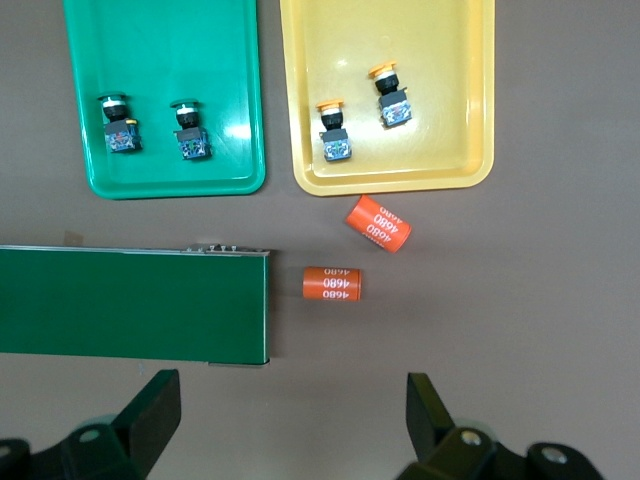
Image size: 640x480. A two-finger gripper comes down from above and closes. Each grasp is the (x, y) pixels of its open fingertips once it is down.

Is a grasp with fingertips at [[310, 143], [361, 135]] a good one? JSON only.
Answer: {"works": true}

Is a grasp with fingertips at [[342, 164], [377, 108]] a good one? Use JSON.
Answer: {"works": false, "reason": "slips"}

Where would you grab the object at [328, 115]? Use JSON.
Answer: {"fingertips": [[315, 135], [353, 127]]}

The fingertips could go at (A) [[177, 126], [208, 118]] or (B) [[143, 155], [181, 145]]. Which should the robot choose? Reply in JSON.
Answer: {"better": "A", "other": "finger_hits_object"}

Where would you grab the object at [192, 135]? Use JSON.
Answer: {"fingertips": [[171, 137], [218, 134]]}

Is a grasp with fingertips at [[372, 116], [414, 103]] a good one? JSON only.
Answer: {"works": true}

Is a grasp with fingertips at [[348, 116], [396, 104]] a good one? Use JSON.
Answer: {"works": false, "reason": "finger_hits_object"}

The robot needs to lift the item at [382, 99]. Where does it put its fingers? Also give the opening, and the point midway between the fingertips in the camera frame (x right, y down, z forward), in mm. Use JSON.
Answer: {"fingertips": [[372, 115], [413, 104]], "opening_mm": 56, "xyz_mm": [95, -177, 520]}

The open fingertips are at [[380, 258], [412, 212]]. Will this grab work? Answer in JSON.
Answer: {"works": true}

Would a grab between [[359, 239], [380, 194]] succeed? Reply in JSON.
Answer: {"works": true}

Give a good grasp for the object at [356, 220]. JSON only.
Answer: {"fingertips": [[364, 241], [391, 203]]}

